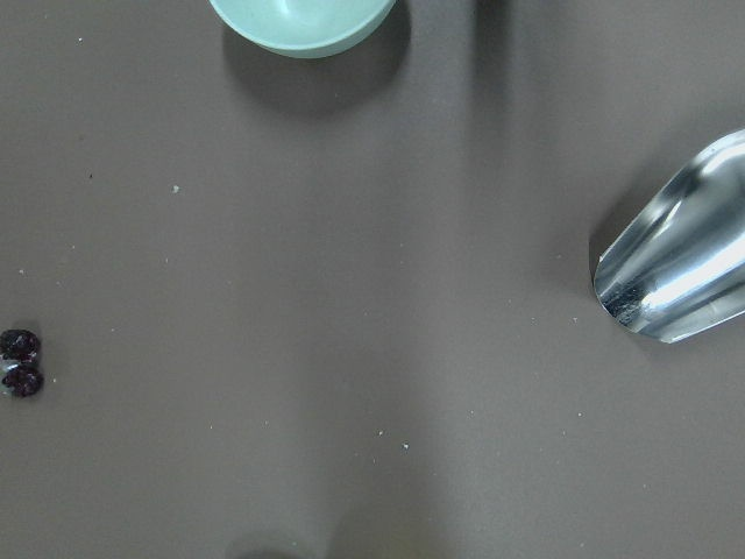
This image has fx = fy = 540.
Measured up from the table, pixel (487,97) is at 0.0 cm.
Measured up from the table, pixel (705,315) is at 2.1 cm.
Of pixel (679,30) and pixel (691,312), pixel (691,312) is higher.
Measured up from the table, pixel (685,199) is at 2.7 cm.
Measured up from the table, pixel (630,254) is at 2.0 cm.
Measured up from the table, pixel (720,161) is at 2.7 cm.
